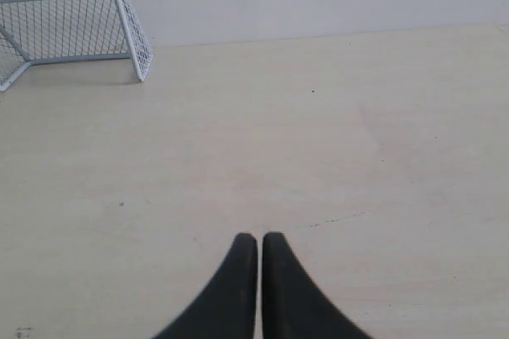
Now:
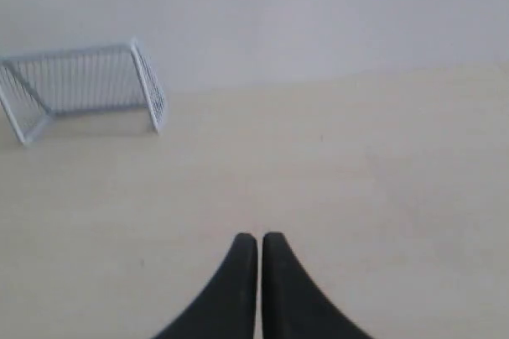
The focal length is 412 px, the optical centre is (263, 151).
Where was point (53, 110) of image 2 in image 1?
[31, 57]
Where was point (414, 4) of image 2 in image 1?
out of view
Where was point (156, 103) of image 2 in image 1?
[141, 54]
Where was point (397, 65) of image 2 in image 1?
[393, 26]
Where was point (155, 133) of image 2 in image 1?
[139, 86]
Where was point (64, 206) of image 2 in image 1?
[42, 156]
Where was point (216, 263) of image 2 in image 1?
[200, 217]
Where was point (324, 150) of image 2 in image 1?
[313, 109]
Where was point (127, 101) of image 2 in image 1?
[110, 52]
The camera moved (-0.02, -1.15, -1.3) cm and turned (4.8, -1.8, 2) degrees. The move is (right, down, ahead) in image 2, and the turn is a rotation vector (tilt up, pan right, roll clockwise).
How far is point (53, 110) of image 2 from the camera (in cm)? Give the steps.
Same point in image 1: (31, 57)
Lens distortion: small
Corrected for the turn = (31, 57) rotated by (-4.8, 1.8, -2) degrees = (49, 102)
Parallax in y = 102 - 110 = -8 px, too small to triangulate
Depth by eye ~ 69.2 cm
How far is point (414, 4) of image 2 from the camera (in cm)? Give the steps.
Same point in image 1: out of view, so can't triangulate
Depth by eye ~ 64.7 cm
